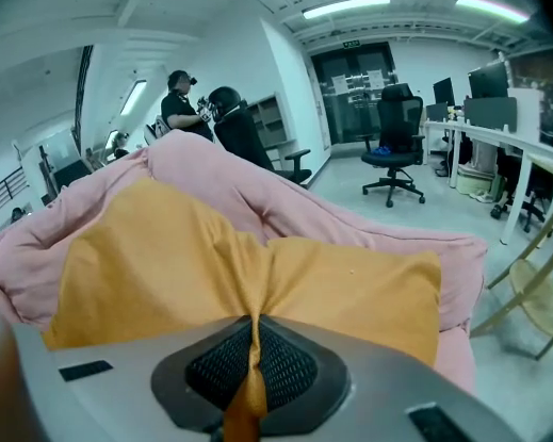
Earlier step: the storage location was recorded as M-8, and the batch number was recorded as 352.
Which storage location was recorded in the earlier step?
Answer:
Location M-8
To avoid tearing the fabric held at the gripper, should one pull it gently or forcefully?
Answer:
Gently
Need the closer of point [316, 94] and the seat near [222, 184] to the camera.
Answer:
the seat near [222, 184]
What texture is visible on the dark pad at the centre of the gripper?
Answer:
The dark pad has a fine, grid-like texture.
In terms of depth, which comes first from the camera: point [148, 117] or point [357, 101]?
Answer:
point [148, 117]
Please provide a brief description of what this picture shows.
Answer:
A gripper holds a yellow-orange cushion in front of a large pink padded item in an office with swivel chairs, desks and a person standing in the background.
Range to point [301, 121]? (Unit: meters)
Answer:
2.0 meters
